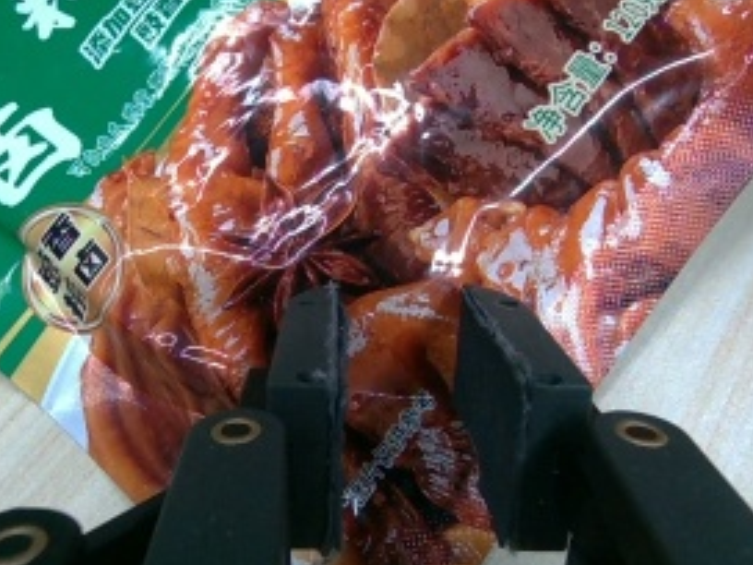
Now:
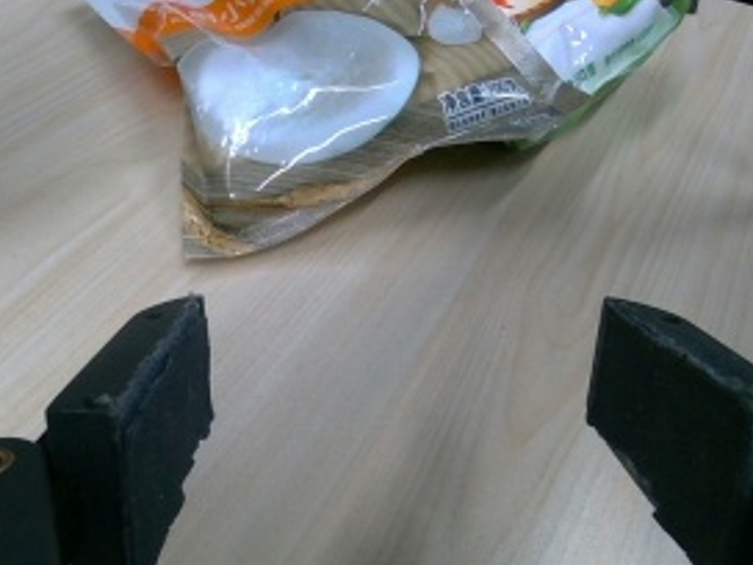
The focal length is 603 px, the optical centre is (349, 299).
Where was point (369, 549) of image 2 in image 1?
out of view
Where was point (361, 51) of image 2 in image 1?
out of view
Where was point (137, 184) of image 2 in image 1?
hidden
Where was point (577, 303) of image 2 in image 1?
out of view
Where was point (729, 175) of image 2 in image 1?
out of view
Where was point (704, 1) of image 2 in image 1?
out of view
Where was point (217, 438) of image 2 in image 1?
hidden
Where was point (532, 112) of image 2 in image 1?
out of view
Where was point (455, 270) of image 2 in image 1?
[752, 219]
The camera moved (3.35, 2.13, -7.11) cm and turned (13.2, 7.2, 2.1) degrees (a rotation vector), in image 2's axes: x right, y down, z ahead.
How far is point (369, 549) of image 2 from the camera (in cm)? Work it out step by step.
Match in image 1: out of view, so can't triangulate
Depth by eye ~ 15.1 cm
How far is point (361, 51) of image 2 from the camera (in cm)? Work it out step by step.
Match in image 1: out of view, so can't triangulate
Depth by eye ~ 22.9 cm
